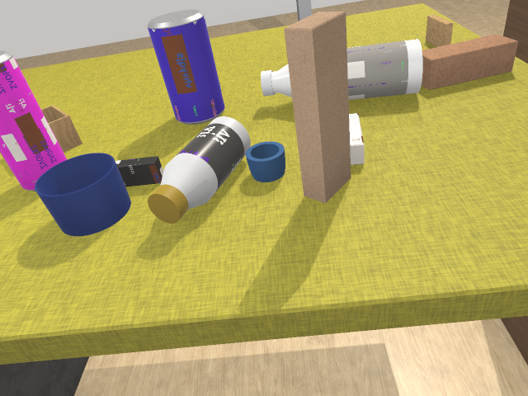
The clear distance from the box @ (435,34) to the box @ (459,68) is 7.8 cm.
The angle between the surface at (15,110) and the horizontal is 90°.
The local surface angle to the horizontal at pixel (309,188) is 90°.
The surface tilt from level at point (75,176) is 88°.
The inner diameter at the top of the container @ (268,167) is 2.7 cm.
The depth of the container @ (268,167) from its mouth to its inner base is 1.8 cm.
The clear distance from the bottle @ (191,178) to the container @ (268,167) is 0.7 cm.
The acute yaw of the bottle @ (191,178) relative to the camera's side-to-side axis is 67°.
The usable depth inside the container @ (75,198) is 4.0 cm.
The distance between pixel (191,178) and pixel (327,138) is 11.3 cm.
